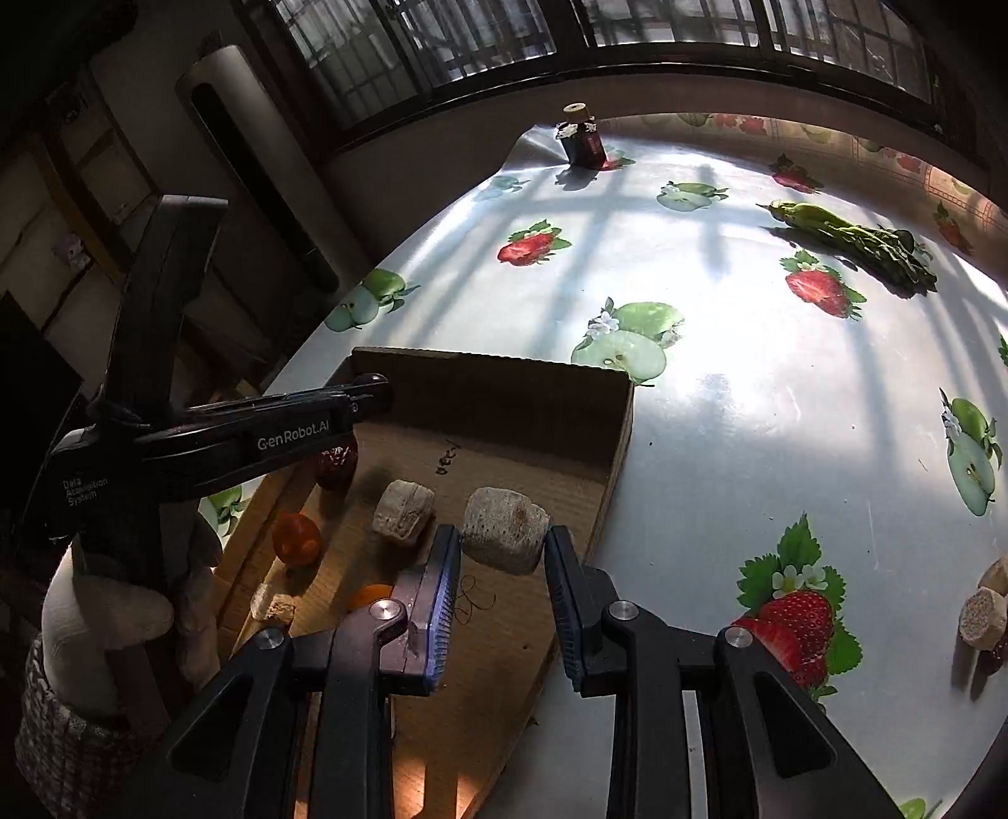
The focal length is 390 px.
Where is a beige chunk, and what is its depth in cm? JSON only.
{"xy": [404, 511], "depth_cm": 18.3}
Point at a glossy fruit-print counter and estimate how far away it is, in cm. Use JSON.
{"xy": [756, 391], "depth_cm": 18.1}
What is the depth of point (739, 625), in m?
0.126
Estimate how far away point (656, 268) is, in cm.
26.6
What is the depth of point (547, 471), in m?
0.198
